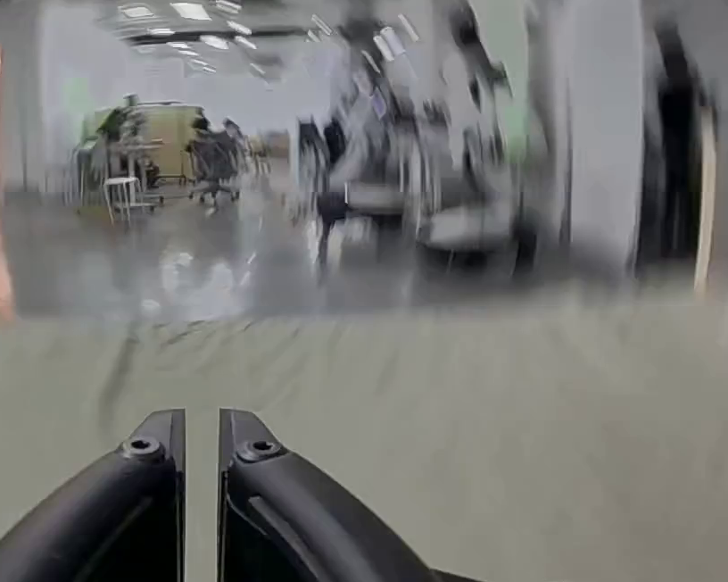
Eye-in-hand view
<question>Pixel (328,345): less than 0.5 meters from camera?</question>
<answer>no</answer>
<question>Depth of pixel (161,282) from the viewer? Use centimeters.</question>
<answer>Looks like 299.5 centimeters.</answer>
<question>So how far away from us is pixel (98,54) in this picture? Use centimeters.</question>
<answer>Its depth is about 429.5 centimeters.</answer>
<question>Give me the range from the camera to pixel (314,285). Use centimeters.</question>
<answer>The depth is 301.5 centimeters.</answer>
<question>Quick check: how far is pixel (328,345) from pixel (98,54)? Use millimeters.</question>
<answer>That's roughly 4942 millimeters.</answer>
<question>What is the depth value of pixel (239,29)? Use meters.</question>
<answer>Close to 4.572 meters.</answer>
